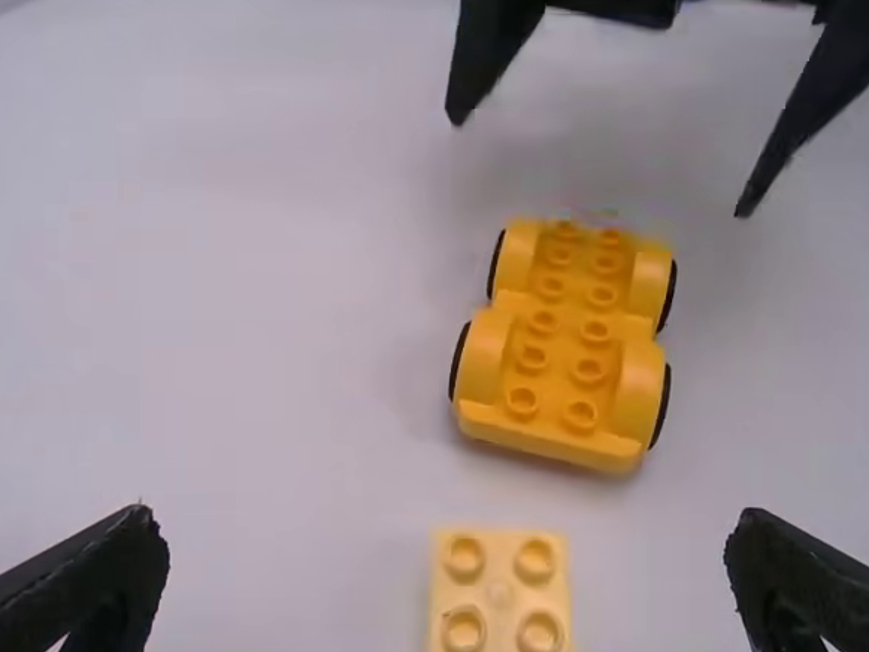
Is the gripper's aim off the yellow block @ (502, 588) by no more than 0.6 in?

No.

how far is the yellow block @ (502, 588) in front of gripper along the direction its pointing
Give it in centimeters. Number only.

2.1

